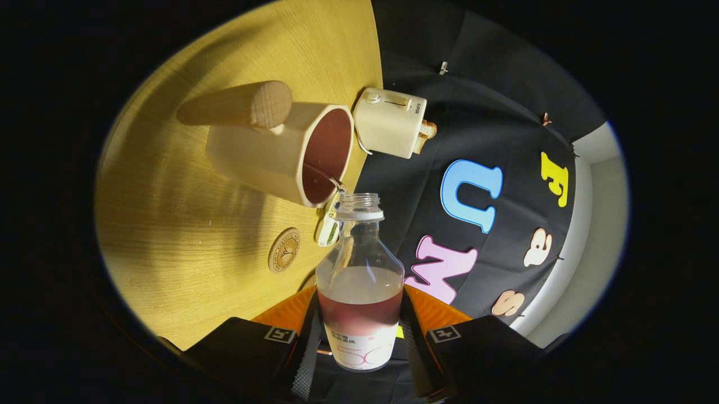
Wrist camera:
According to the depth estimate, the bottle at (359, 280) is 10 centimetres from the camera.
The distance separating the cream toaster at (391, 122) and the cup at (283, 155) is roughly 37 centimetres.
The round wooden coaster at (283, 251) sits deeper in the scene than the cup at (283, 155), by 19 centimetres.
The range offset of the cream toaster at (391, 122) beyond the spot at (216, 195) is 24 centimetres.
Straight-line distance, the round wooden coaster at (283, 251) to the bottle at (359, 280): 21 centimetres.
